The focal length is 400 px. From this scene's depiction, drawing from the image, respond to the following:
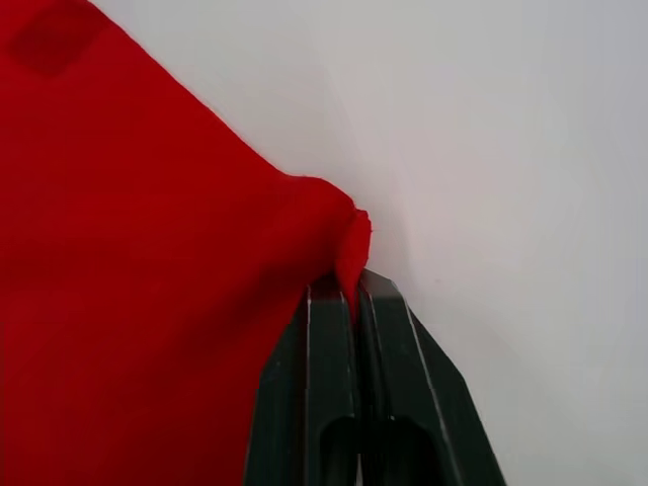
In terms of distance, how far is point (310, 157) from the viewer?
115 millimetres

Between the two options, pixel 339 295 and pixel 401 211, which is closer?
pixel 339 295

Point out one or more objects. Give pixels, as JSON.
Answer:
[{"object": "cloth", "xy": [152, 284]}]

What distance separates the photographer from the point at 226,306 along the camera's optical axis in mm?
94

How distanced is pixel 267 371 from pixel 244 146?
0.241ft

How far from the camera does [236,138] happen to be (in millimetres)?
117

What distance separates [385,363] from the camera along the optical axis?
0.061 meters

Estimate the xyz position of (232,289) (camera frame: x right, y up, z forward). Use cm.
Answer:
(-2.2, -1.2, 9.5)

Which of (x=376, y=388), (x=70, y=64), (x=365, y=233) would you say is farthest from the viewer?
(x=70, y=64)

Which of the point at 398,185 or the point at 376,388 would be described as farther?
the point at 398,185

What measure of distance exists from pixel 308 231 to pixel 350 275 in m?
0.024

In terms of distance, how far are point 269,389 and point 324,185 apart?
6.2cm

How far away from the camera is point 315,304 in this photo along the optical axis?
0.071 meters

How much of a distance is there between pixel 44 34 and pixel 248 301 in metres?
0.124

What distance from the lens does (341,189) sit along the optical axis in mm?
111

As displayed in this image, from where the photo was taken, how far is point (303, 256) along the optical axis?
0.096 metres

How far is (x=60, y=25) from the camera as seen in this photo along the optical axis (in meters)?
0.137

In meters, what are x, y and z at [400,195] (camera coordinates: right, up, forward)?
(0.021, 0.012, 0.110)
